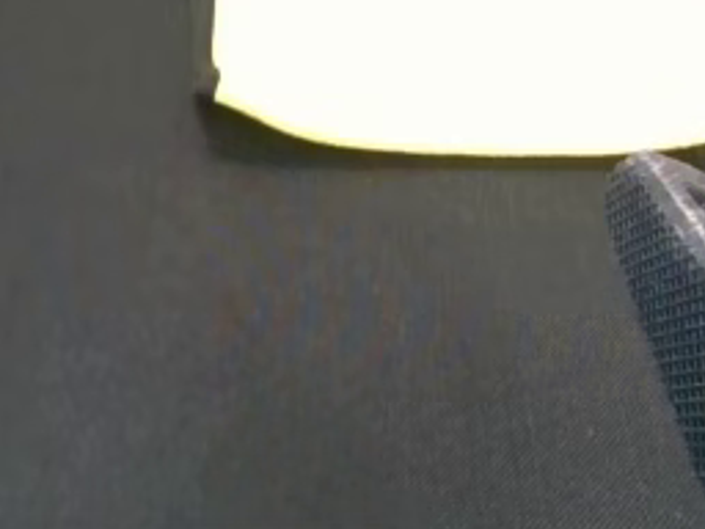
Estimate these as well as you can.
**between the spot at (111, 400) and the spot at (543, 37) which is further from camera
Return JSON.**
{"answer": "spot at (543, 37)"}

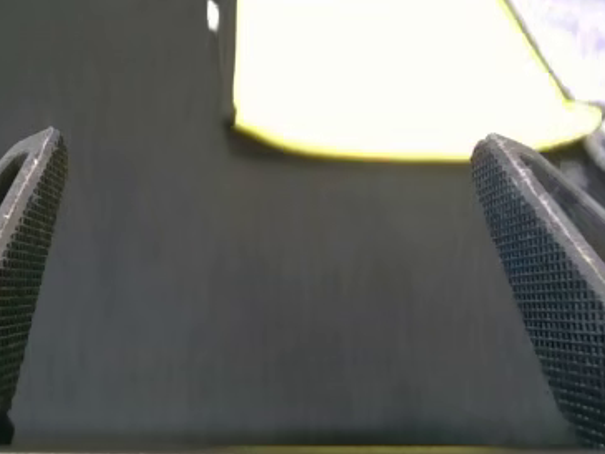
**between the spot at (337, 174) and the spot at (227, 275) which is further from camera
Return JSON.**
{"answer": "spot at (337, 174)"}

